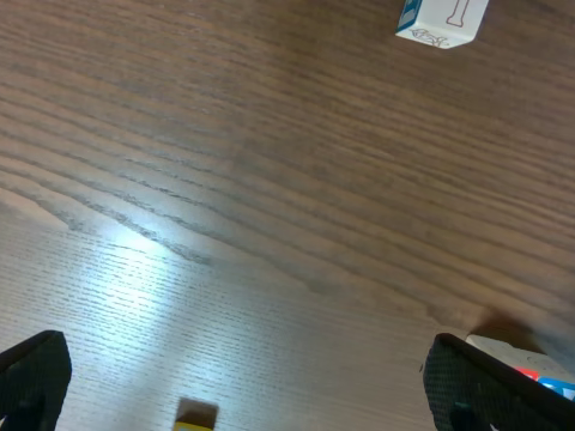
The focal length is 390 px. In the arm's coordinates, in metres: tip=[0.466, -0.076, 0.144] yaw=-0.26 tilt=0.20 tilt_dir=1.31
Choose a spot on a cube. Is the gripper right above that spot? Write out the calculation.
Cube: pixel (439, 23)
Spot straight below the gripper: (242, 208)
Gap right in the image ~ 0.093 m
Gap up in the image ~ 0.100 m
Image right, in the arm's axes = (cos(yaw), sin(yaw)) = (cos(-0.26), sin(-0.26)) = (0.966, -0.257)
Image up, in the arm's axes = (-sin(yaw), cos(yaw)) = (0.257, 0.966)
Move = gap right * image right + gap up * image up = 0.093 * (0.966, -0.257) + 0.100 * (0.257, 0.966) = (0.116, 0.073) m
Goal = tip + move = (0.466, -0.076) + (0.116, 0.073) = (0.582, -0.003) m
Distance to move = sqrt(0.116**2 + 0.073**2) = 0.137 m
Lined up (within 0.02 m)? 0.137 >= 0.02, so no
